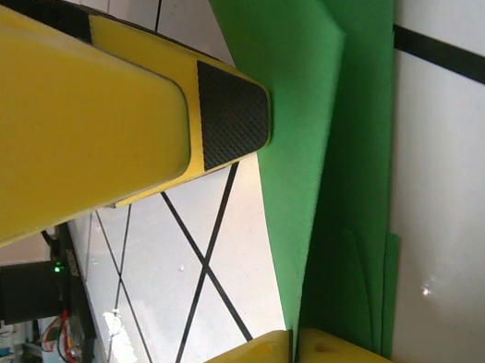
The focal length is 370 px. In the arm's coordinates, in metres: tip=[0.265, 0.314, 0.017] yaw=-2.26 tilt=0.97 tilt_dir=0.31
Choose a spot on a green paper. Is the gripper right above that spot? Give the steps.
Green paper: pixel (356, 175)
Spot straight below the gripper: (317, 343)
Error right in the image ≈ 0.018 m
Error up in the image ≈ 0.044 m
Image right, in the arm's axes = (cos(yaw), sin(yaw)) = (cos(-2.26), sin(-2.26)) = (-0.636, -0.772)
Image up, in the arm's axes = (-sin(yaw), cos(yaw)) = (0.772, -0.636)
Move = error right * image right + error up * image up = 0.018 * (-0.636, -0.772) + 0.044 * (0.772, -0.636) = (0.023, -0.042) m
Goal = tip + move = (0.265, 0.314) + (0.023, -0.042) = (0.288, 0.272) m
Distance to move = sqrt(0.023^2 + (-0.042)^2) = 0.048 m
Lined up (within 0.02 m)? 0.048 >= 0.02, so no
